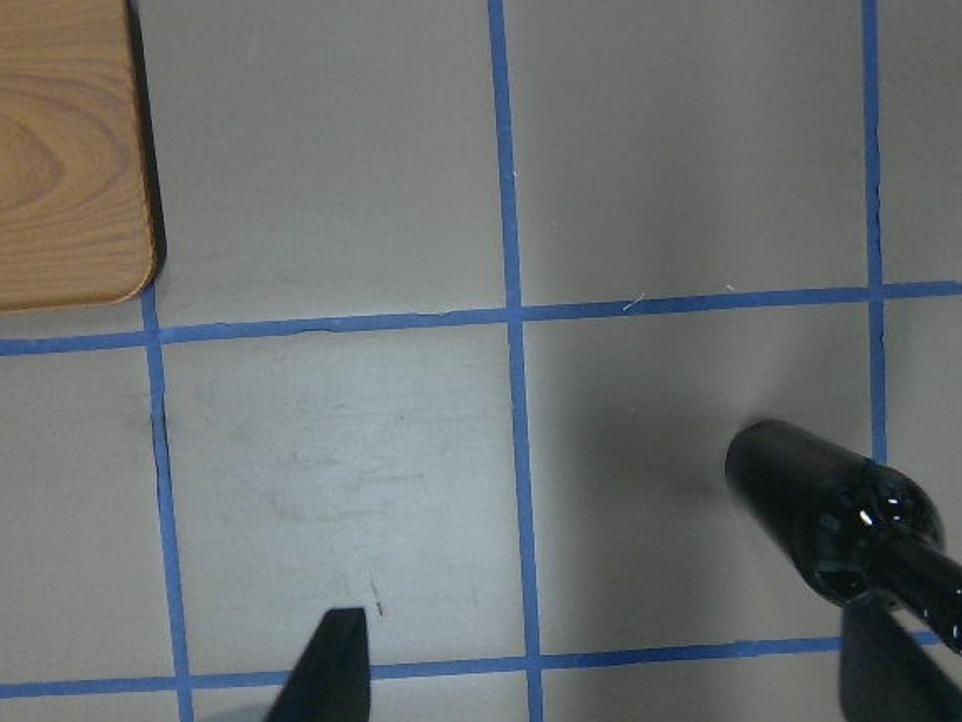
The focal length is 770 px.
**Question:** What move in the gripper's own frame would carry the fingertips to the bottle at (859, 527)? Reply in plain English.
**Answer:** In the end effector's own frame, reaching the bottle at (859, 527) takes a move of 13.2 cm right, 4.4 cm down and 18.4 cm forward.

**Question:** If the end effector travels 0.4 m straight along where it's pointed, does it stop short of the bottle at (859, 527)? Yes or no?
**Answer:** No.

